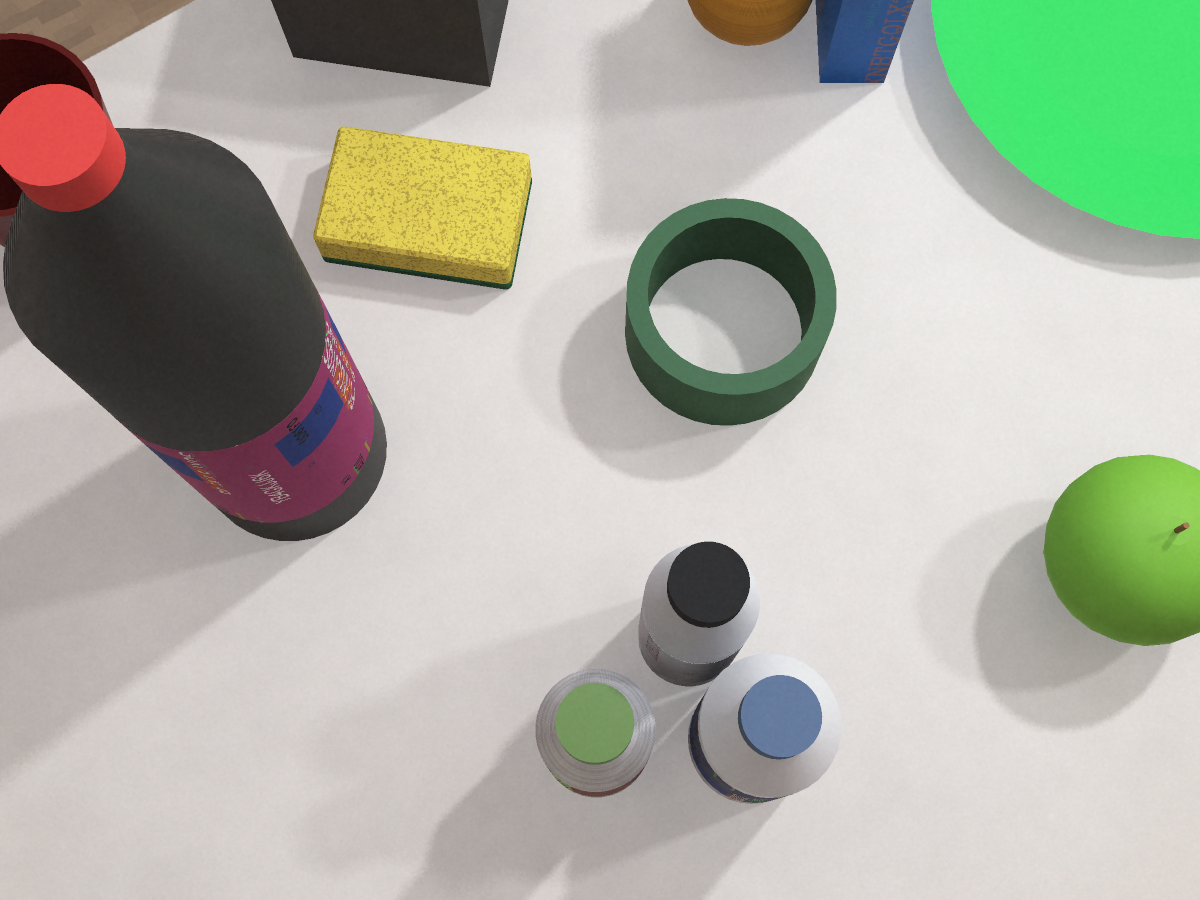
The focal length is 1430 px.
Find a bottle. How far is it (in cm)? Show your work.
Position in the image: (697, 613)
Edges: (642, 602), (754, 625)
Size in the image = sqrt((754 - 642)^2 + (625 - 602)^2) = 114 px
Real size: about 4.4 cm
Depth = focal length * real size / size in the image = 1430 * 4.4 / 114 = 55.2 cm
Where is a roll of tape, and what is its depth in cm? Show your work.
Position in the image: (754, 246)
Edges: (683, 416), (767, 205)
Size in the image = sqrt((767 - 683)^2 + (416 - 205)^2) = 227 px
Real size: about 10.5 cm
Depth = focal length * real size / size in the image = 1430 * 10.5 / 227 = 66.1 cm
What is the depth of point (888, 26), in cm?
68.0
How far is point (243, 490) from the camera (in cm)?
57.3
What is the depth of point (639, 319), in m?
0.645
